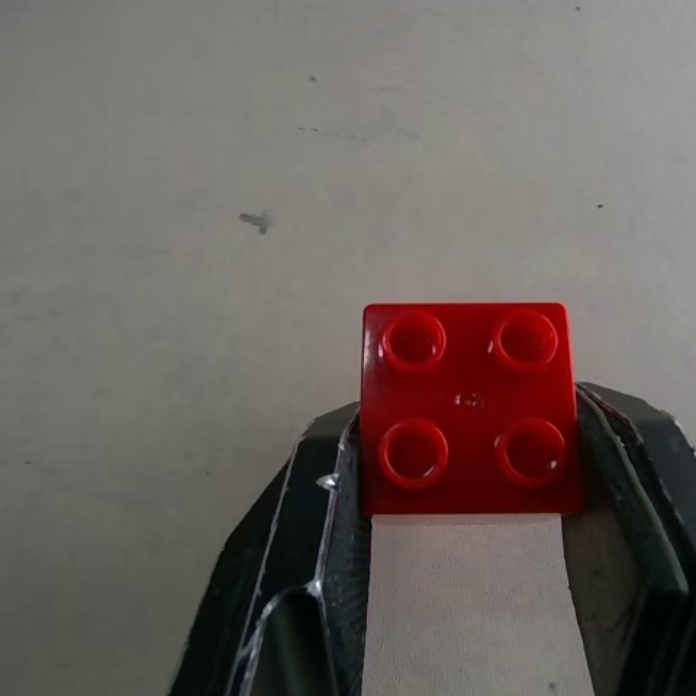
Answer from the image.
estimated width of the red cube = 0.031 m
